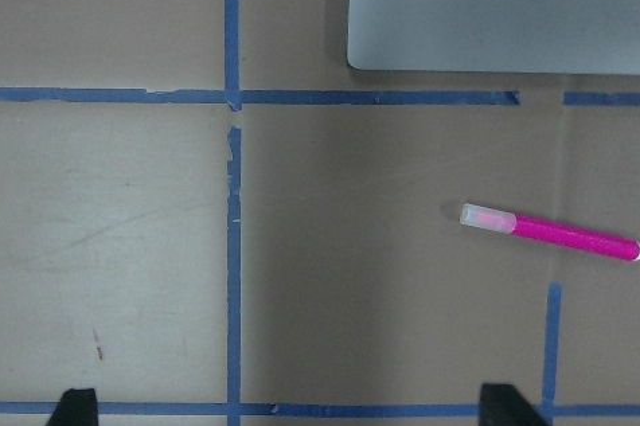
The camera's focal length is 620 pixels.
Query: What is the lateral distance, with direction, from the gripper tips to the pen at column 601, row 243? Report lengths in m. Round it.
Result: Roughly 0.27 meters right.
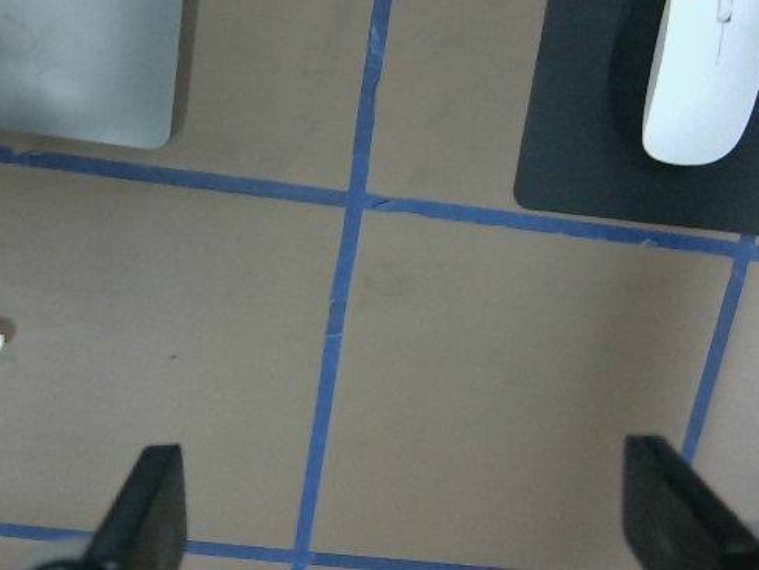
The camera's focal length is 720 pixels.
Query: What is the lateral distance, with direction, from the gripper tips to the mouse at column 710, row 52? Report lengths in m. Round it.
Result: Roughly 0.18 meters right.
